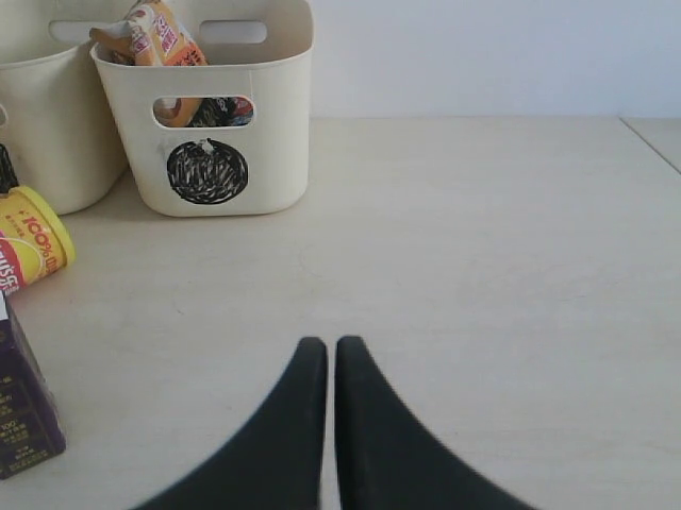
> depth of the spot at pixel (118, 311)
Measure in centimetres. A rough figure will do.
38 centimetres
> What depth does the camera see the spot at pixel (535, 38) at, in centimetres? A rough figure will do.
61 centimetres
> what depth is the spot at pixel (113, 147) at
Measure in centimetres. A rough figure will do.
50 centimetres
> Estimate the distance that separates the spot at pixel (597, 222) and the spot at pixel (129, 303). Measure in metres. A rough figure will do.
0.40 metres
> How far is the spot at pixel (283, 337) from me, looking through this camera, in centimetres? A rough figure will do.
36 centimetres
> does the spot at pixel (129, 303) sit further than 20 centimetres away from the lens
yep
